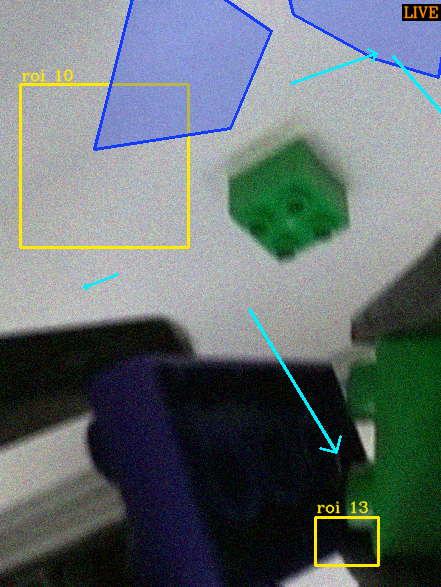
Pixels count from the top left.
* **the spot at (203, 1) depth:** 27.7 centimeters
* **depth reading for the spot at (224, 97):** 30.2 centimeters
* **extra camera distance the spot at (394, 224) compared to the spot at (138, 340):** 23.6 centimeters
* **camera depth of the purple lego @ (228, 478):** 10.6 centimeters
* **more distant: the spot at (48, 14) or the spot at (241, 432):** The spot at (48, 14)
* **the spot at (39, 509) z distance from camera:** 52.9 centimeters
